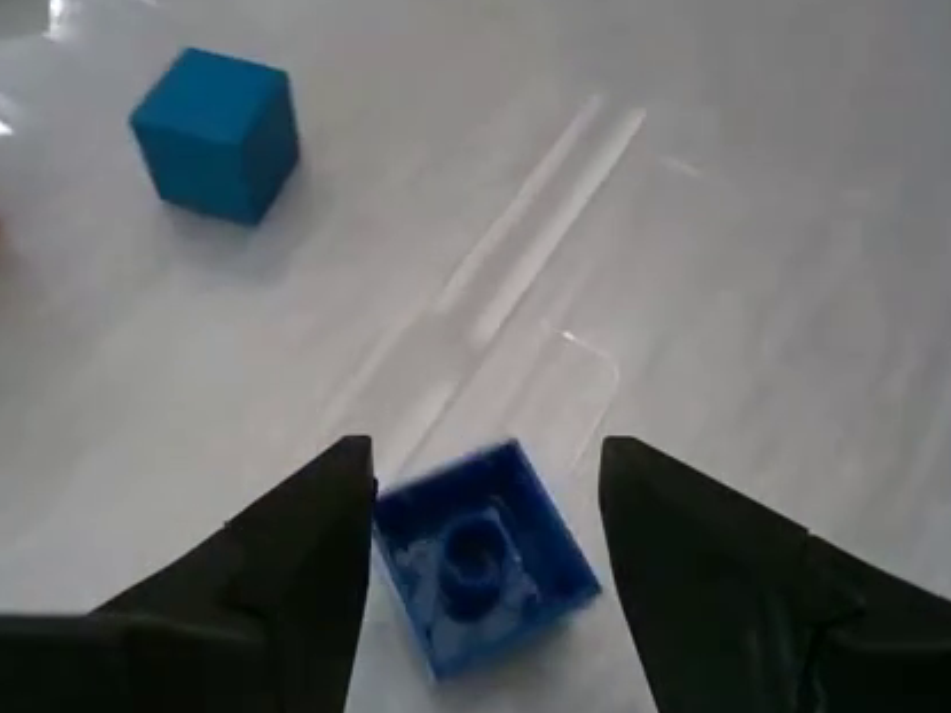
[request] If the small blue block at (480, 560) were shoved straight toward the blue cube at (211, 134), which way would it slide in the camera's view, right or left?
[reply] left
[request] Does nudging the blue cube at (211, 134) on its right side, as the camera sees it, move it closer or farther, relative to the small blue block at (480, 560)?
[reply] farther
